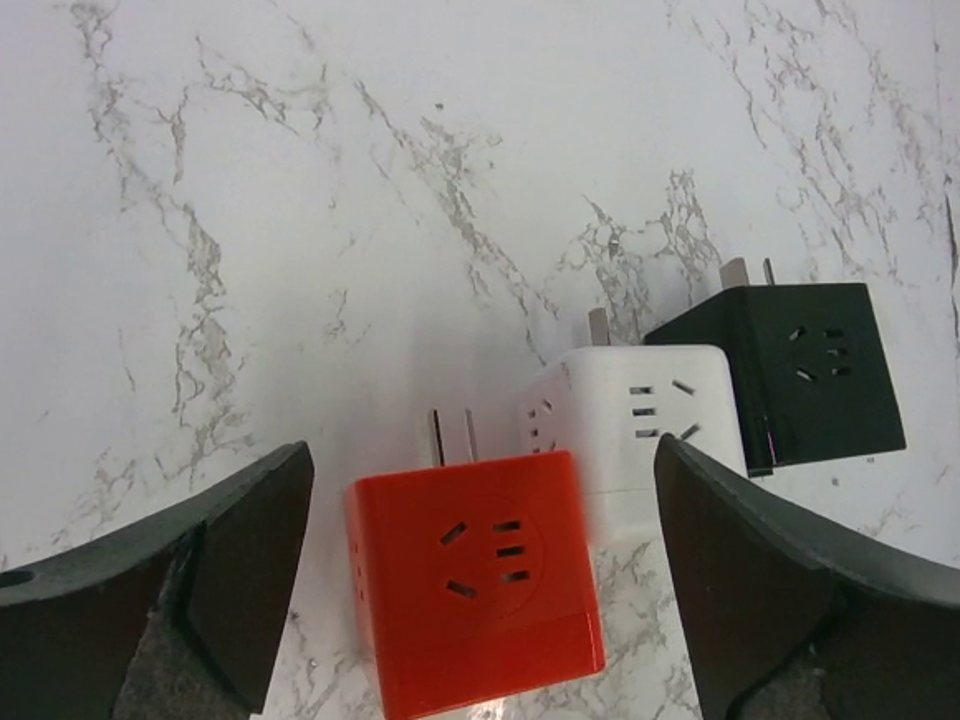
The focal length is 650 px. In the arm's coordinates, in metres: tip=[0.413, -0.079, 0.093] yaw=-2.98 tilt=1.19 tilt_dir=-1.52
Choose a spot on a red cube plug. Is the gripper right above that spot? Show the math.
Red cube plug: at (477, 583)
Spot straight below the gripper: (463, 471)
Error right in the picture ≈ 0.004 m
Error up in the picture ≈ -0.027 m
Picture right, in the arm's axes = (cos(yaw), sin(yaw)) = (cos(-2.98), sin(-2.98)) = (-0.987, -0.161)
Picture up, in the arm's axes = (-sin(yaw), cos(yaw)) = (0.161, -0.987)
Move = error right · picture right + error up · picture up = 0.004 · (-0.987, -0.161) + (-0.027) · (0.161, -0.987) = (-0.008, 0.026) m
Target = tip + move = (0.413, -0.079) + (-0.008, 0.026) = (0.405, -0.053) m
Distance to move = √((-0.008)² + 0.026²) = 0.027 m
Lined up (within 0.02 m)? 0.027 ≥ 0.02, so no
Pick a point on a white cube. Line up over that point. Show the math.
White cube: at (638, 434)
Spot straight below the gripper: (463, 471)
Error right in the picture ≈ 0.052 m
Error up in the picture ≈ 0.013 m
Picture right, in the arm's axes = (cos(yaw), sin(yaw)) = (cos(-2.98), sin(-2.98)) = (-0.987, -0.161)
Picture up, in the arm's axes = (-sin(yaw), cos(yaw)) = (0.161, -0.987)
Move = error right · picture right + error up · picture up = 0.052 · (-0.987, -0.161) + 0.013 · (0.161, -0.987) = (-0.049, -0.021) m
Target = tip + move = (0.413, -0.079) + (-0.049, -0.021) = (0.364, -0.100) m
Distance to move = √((-0.049)² + (-0.021)²) = 0.053 m
Lined up before the move (within 0.02 m)? 0.053 ≥ 0.02, so no
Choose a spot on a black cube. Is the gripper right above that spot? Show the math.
Black cube: at (803, 373)
Spot straight below the gripper: (463, 471)
Error right in the picture ≈ 0.110 m
Error up in the picture ≈ 0.036 m
Picture right, in the arm's axes = (cos(yaw), sin(yaw)) = (cos(-2.98), sin(-2.98)) = (-0.987, -0.161)
Picture up, in the arm's axes = (-sin(yaw), cos(yaw)) = (0.161, -0.987)
Move = error right · picture right + error up · picture up = 0.110 · (-0.987, -0.161) + 0.036 · (0.161, -0.987) = (-0.103, -0.053) m
Target = tip + move = (0.413, -0.079) + (-0.103, -0.053) = (0.310, -0.132) m
Distance to move = √((-0.103)² + (-0.053)²) = 0.116 m
Lined up (within 0.02 m)? 0.116 ≥ 0.02, so no
